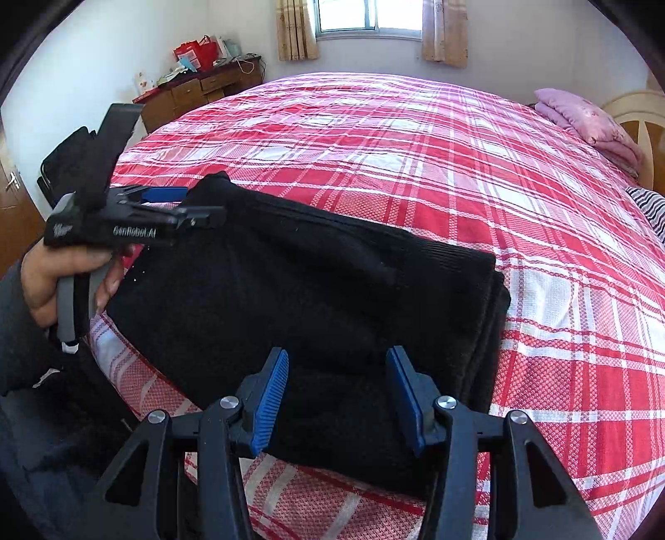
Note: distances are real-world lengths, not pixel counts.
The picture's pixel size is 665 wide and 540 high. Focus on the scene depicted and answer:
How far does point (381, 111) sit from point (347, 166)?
0.893ft

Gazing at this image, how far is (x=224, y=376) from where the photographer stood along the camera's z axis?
0.432ft

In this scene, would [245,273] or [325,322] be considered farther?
[245,273]

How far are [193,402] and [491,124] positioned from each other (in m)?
0.67

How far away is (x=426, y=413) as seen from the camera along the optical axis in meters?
0.07

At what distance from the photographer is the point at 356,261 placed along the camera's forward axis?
147mm

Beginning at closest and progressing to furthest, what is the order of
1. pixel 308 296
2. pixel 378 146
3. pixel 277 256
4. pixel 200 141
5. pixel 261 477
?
pixel 261 477, pixel 308 296, pixel 277 256, pixel 378 146, pixel 200 141

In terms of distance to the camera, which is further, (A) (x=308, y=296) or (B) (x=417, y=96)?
(B) (x=417, y=96)

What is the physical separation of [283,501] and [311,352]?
0.08m

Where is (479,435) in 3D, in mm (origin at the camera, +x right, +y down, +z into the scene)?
(45, 46, 60)

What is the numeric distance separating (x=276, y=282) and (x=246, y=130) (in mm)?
386

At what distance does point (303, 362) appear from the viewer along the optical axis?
0.415 ft

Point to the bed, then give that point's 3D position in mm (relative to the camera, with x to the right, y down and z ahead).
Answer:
[477,175], at (173, -134, 255)

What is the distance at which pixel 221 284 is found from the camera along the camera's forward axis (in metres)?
0.17

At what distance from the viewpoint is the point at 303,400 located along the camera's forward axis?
0.12 m

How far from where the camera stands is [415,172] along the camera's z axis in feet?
0.83

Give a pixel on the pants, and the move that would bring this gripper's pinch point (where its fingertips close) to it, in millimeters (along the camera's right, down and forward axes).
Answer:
(290, 299), offset (-27, -28, 21)

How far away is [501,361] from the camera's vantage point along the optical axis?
121mm

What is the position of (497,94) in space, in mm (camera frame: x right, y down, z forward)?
(1209, -1414, 1206)
